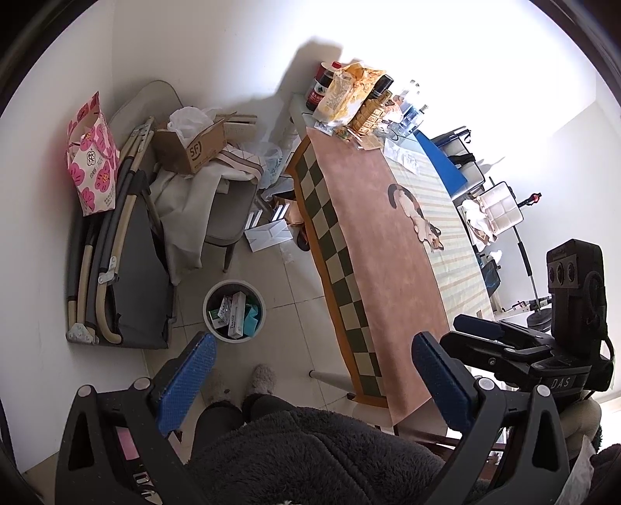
Compared to the long table at (x=387, y=249), how much farther from the lens is the round white trash bin at (x=234, y=311)? No need to be exact.

Roughly 22 centimeters farther from the camera.

Out of point (x=152, y=282) and point (x=137, y=338), which is closer in?

Looks like point (x=137, y=338).

I need the actual distance from the round white trash bin at (x=234, y=311) to the long table at (x=387, y=249), not the on-screen one. No need to be exact.

It comes to 58 centimeters.

Point (x=363, y=113) is further than the cardboard box at (x=194, y=148) by how much? No need to be exact.

Point (x=363, y=113) sits 16 centimeters further back.

farther from camera: point (x=248, y=349) or point (x=498, y=262)?

The more distant is point (x=498, y=262).

What's the camera depth reading for point (x=425, y=75)? No need to be exact.

72 centimeters from the camera.

Could you estimate how far point (x=207, y=283) is from the camera? No need to be exact.

The camera is 106 centimeters from point (x=207, y=283).

